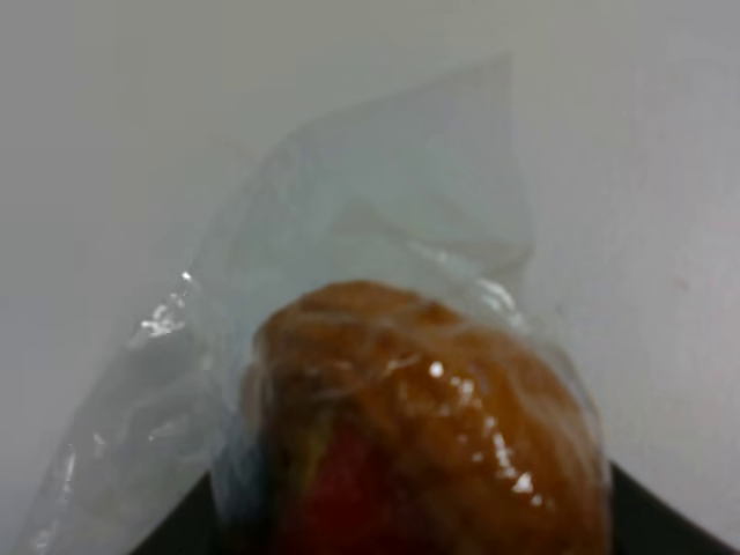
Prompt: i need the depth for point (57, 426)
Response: It's about 0.16 m away.

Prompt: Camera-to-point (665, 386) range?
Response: Somewhere near 0.15 m.

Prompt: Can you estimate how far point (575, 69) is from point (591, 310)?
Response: It comes to 0.06 m.

